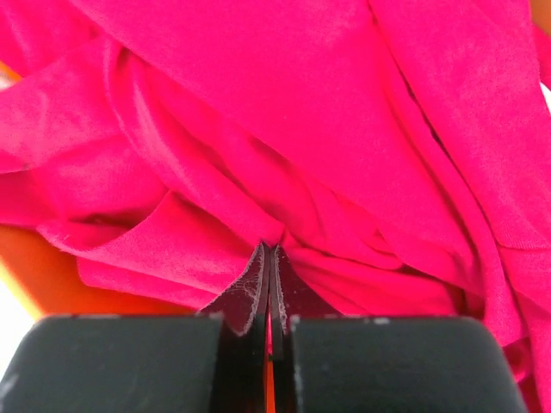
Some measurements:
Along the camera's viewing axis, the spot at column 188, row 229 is 0.15 m out.
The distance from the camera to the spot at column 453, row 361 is 0.03 m.
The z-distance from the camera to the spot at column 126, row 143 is 0.15 m.
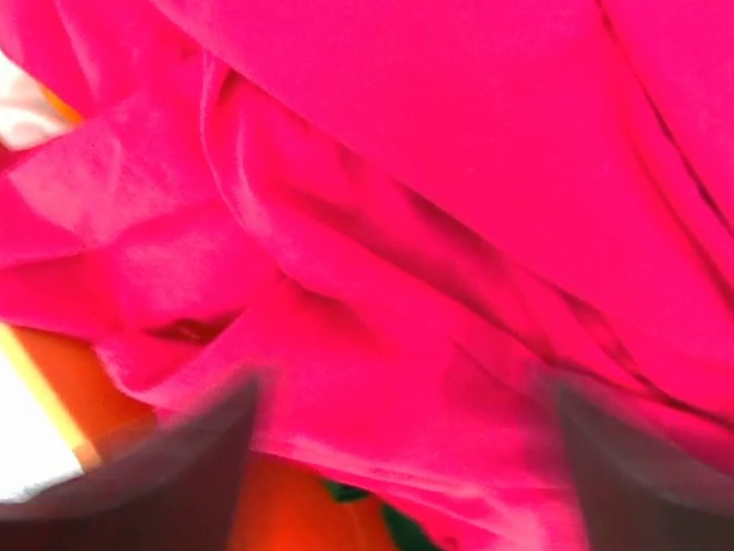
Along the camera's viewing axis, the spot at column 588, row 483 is 0.10 m out.
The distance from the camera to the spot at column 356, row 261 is 0.17 m.
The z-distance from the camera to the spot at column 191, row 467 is 0.09 m.
